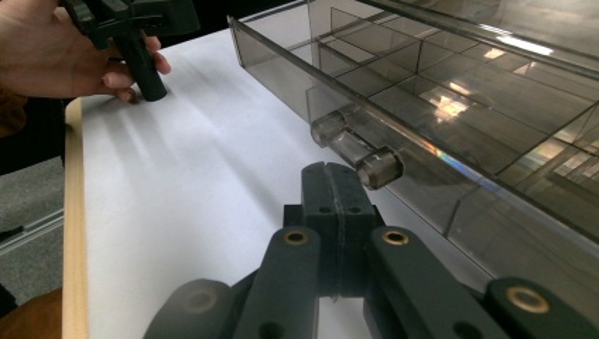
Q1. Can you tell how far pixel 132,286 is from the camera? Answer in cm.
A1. 17.3 centimeters.

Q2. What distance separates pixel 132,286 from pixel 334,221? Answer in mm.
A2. 150 millimeters.

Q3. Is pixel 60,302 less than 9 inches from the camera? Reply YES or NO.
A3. NO.

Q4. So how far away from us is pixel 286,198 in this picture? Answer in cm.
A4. 20.3 centimeters.

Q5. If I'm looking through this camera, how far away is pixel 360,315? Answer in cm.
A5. 14.6 centimeters.

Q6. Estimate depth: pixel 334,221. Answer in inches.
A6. 3.1 inches.

